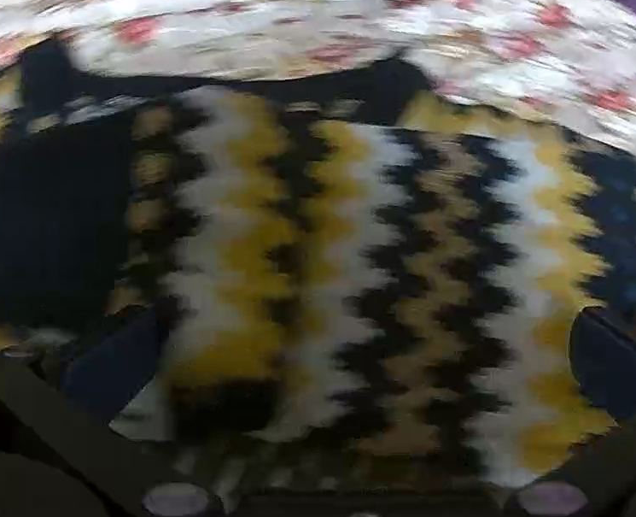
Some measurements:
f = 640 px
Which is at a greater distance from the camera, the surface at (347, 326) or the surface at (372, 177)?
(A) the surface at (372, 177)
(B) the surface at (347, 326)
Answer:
(A)
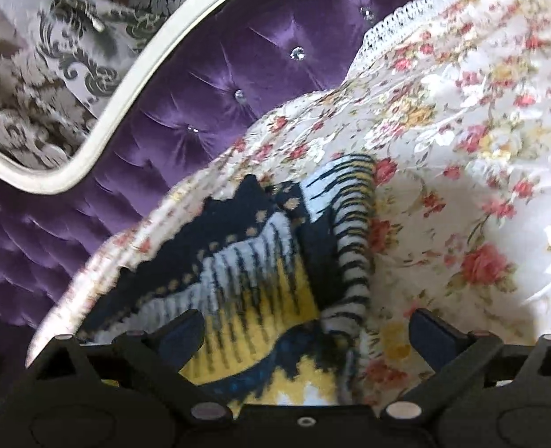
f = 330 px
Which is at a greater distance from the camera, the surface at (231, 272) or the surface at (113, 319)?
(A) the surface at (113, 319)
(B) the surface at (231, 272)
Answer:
(A)
